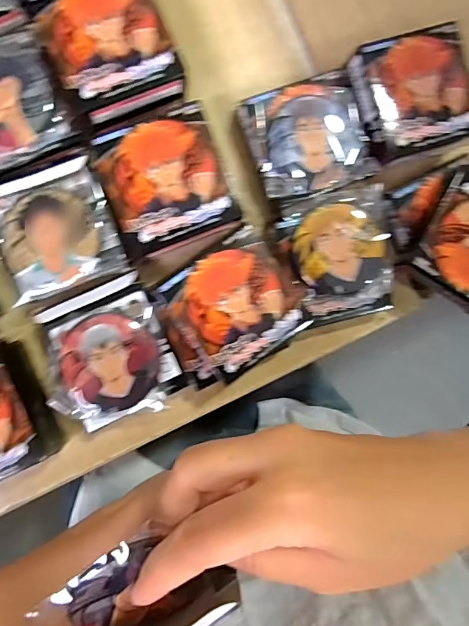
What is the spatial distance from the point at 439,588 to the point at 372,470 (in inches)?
5.50

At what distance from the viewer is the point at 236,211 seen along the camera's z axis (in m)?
0.241

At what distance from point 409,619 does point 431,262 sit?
0.193 metres

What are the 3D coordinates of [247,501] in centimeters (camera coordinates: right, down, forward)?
(0.4, 6.5, 14.8)

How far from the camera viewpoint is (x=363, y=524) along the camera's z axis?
150 mm

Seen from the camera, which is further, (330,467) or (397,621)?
(397,621)

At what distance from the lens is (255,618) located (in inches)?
9.73

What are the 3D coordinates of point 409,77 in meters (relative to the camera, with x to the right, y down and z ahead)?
(0.105, -0.141, 0.256)

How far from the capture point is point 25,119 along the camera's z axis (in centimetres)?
23.8

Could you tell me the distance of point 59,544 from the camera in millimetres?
215

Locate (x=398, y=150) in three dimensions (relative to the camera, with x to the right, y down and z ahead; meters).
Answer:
(0.100, -0.099, 0.260)

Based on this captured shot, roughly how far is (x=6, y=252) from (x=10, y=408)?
8.8 cm

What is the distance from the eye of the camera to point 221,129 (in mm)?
281

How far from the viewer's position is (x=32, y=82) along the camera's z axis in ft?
0.789

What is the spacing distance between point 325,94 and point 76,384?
228mm

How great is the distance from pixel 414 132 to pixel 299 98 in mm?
73

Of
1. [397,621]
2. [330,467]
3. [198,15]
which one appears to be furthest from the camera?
[198,15]

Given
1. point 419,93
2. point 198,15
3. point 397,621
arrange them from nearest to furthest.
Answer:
point 397,621, point 419,93, point 198,15

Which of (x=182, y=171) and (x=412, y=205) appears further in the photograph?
(x=412, y=205)

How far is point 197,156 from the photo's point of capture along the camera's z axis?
0.238 meters

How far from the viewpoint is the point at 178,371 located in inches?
10.17

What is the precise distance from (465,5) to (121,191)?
29.4 cm
